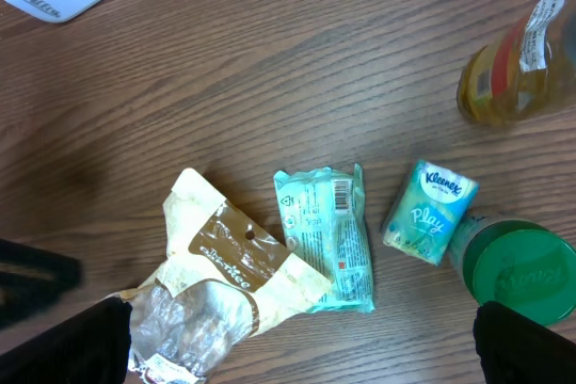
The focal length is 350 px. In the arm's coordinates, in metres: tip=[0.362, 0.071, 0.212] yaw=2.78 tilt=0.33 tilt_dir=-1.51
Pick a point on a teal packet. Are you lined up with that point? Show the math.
Teal packet: at (321, 196)
Going straight down, the gripper lands at: (345, 203)
Gap right in the image ≈ -0.020 m
Gap up in the image ≈ 0.005 m
Image right, in the arm's axes = (cos(yaw), sin(yaw)) = (cos(2.78), sin(2.78)) = (-0.935, 0.354)
Image up, in the arm's axes = (-sin(yaw), cos(yaw)) = (-0.354, -0.935)
Move = gap right × image right + gap up × image up = -0.020 × (-0.935, 0.354) + 0.005 × (-0.354, -0.935) = (0.017, -0.012) m
Goal = tip + move = (0.362, 0.071) + (0.017, -0.012) = (0.379, 0.059) m
Length of the move = √(0.017² + (-0.012)²) = 0.021 m
Lined up (within 0.02 m)? 0.021 ≥ 0.02, so no
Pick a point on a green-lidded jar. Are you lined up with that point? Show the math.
Green-lidded jar: at (518, 266)
Going straight down, the gripper lands at: (345, 203)
Gap right in the image ≈ 0.111 m
Gap up in the image ≈ -0.026 m
Image right, in the arm's axes = (cos(yaw), sin(yaw)) = (cos(2.78), sin(2.78)) = (-0.935, 0.354)
Image up, in the arm's axes = (-sin(yaw), cos(yaw)) = (-0.354, -0.935)
Move = gap right × image right + gap up × image up = 0.111 × (-0.935, 0.354) + (-0.026) × (-0.354, -0.935) = (-0.095, 0.064) m
Goal = tip + move = (0.362, 0.071) + (-0.095, 0.064) = (0.267, 0.135) m
Length of the move = √((-0.095)² + 0.064²) = 0.115 m
Lined up (within 0.02 m)? 0.115 ≥ 0.02, so no
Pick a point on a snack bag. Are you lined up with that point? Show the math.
Snack bag: at (232, 284)
Going straight down, the gripper lands at: (345, 203)
Gap right in the image ≈ -0.096 m
Gap up in the image ≈ -0.073 m
Image right, in the arm's axes = (cos(yaw), sin(yaw)) = (cos(2.78), sin(2.78)) = (-0.935, 0.354)
Image up, in the arm's axes = (-sin(yaw), cos(yaw)) = (-0.354, -0.935)
Move = gap right × image right + gap up × image up = -0.096 × (-0.935, 0.354) + (-0.073) × (-0.354, -0.935) = (0.116, 0.034) m
Goal = tip + move = (0.362, 0.071) + (0.116, 0.034) = (0.478, 0.105) m
Length of the move = √(0.116² + 0.034²) = 0.121 m
Lined up (within 0.02 m)? 0.121 ≥ 0.02, so no
